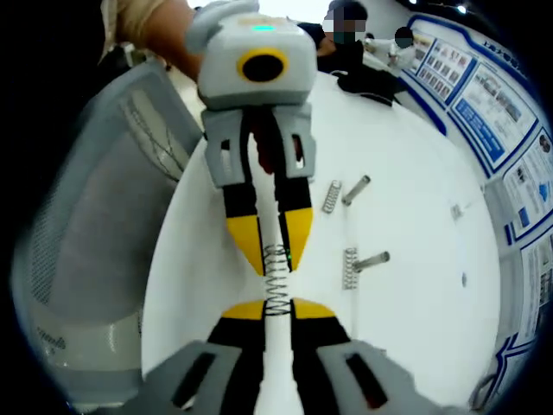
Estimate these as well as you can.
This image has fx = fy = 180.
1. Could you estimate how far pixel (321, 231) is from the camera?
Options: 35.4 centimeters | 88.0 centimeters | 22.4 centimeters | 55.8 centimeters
22.4 centimeters
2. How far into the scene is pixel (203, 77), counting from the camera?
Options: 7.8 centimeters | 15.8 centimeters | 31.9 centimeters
7.8 centimeters
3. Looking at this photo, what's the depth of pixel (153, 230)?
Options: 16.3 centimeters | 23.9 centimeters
23.9 centimeters
